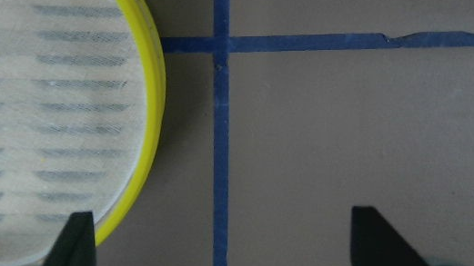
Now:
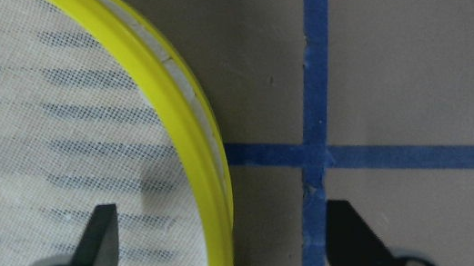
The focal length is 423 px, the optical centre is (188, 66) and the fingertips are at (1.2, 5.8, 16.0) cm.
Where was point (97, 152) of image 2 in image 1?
[72, 38]
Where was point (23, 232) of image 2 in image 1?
[19, 96]
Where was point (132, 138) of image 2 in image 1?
[95, 27]
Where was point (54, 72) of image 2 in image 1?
out of view
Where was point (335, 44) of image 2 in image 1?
out of view
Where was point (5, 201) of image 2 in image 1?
[6, 75]
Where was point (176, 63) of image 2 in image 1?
out of view
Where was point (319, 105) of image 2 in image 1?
[224, 9]
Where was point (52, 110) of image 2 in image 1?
[39, 9]
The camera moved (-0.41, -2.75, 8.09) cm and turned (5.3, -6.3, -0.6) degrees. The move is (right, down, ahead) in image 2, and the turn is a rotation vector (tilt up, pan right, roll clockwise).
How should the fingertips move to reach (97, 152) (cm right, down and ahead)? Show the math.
Match in image 1: (72, 38)
Lens distortion: small
Without the rotation = (72, 38) rotated by (-5.3, 6.3, 0.6) degrees = (121, 76)
Shift in y = 76 - 152 = -76 px
Pixels from centre = 76 - 66 = 10 px
Depth = (focal length * move down - pixels from centre * move ahead) / shift = (423 * (-2.75) - 10 * 8.09) / (-76) = (-1163.25 - 80.9) / (-76) = -1244.15 / (-76) = 16.4 cm
Right of the camera = (x - centre x) * depth / focal length = (97 - 188) * 16.4 / 423 = -3.5 cm
Down from the camera = (y - centre y) * depth / focal length = (152 - 66) * 16.4 / 423 = 3.3 cm
From the fingertips = (right, down, depth) - fingertips = (-3.5, 3.3, 16.4) - (1.2, 5.8, 16.0) = (-4.7, -2.5, 0.4) cm
Between the fingers? no
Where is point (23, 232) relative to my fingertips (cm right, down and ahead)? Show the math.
Match in image 1: (19, 96)
Lens distortion: small
Without the rotation = (19, 96) rotated by (-5.3, 6.3, 0.6) degrees = (69, 132)
Shift in y = 132 - 232 = -100 px
Pixels from centre = 132 - 66 = 66 px
Depth = (focal length * move down - pixels from centre * move ahead) / shift = (423 * (-2.75) - 66 * 8.09) / (-100) = (-1163.25 - 533.94) / (-100) = -1697.19 / (-100) = 17.0 cm
Right of the camera = (x - centre x) * depth / focal length = (23 - 188) * 17.0 / 423 = -6.6 cm
Down from the camera = (y - centre y) * depth / focal length = (232 - 66) * 17.0 / 423 = 6.7 cm
From the fingertips = (right, down, depth) - fingertips = (-6.6, 6.7, 17.0) - (1.2, 5.8, 16.0) = (-7.8, 0.9, 1.0) cm
Between the fingers? no
